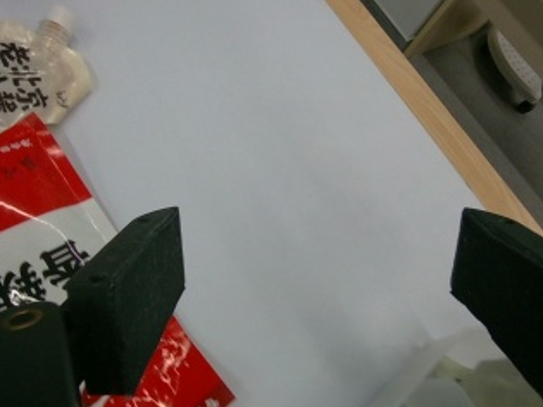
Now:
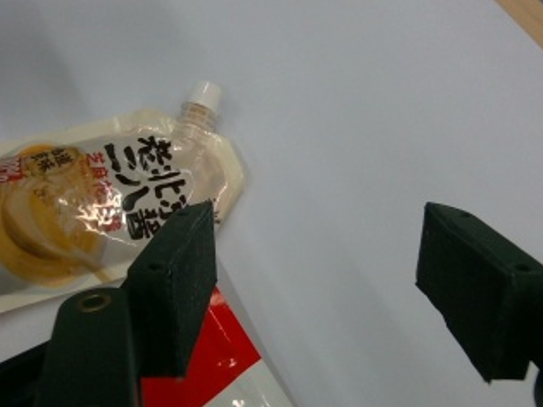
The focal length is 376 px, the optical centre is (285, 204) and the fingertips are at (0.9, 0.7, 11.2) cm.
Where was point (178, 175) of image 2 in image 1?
[35, 74]
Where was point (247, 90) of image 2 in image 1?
[102, 23]
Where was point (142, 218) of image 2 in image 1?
[0, 97]
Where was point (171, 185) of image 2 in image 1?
[28, 79]
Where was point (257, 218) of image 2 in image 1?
[101, 111]
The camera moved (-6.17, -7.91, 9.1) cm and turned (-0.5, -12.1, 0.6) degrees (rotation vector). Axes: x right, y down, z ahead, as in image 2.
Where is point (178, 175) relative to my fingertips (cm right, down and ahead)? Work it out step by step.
Same point in image 1: (35, 74)
Lens distortion: small
Corrected for the turn = (35, 74) rotated by (0.5, 12.1, -0.6) degrees = (135, 86)
Parallax in y = 86 - 175 = -89 px
Pixels from centre = 86 - 204 = -118 px
Depth = (focal length * move down - pixels from centre * move ahead) / parallax = (376 * (-7.91) - (-118) * 9.1) / (-89) = (-2974.16 - (-1073.8)) / (-89) = -1900.36 / (-89) = 21.4 cm
Right of the camera = (x - centre x) * depth / focal length = (178 - 285) * 21.4 / 376 = -6.1 cm
Down from the camera = (y - centre y) * depth / focal length = (175 - 204) * 21.4 / 376 = -1.7 cm
Offset = (right, down, depth) - fingertips = (-6.1, -1.7, 21.4) - (0.9, 0.7, 11.2) = (-7.0, -2.4, 10.2) cm
Would the fingertips close on that exact spot? no
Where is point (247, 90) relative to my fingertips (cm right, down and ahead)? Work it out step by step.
Same point in image 1: (102, 23)
Lens distortion: small
Corrected for the turn = (102, 23) rotated by (0.5, 12.1, -0.6) degrees = (190, 34)
Parallax in x = 190 - 247 = -57 px
Pixels from centre = 190 - 285 = -95 px
Depth = (focal length * move right - pixels from centre * move ahead) / parallax = (376 * (-6.17) - (-95) * 9.1) / (-57) = (-2319.92 - (-864.5)) / (-57) = -1455.42 / (-57) = 25.5 cm
Right of the camera = (x - centre x) * depth / focal length = (247 - 285) * 25.5 / 376 = -2.6 cm
Down from the camera = (y - centre y) * depth / focal length = (90 - 204) * 25.5 / 376 = -7.7 cm
Offset = (right, down, depth) - fingertips = (-2.6, -7.7, 25.5) - (0.9, 0.7, 11.2) = (-3.5, -8.4, 14.3) cm
Would the fingertips close on that exact spot? no
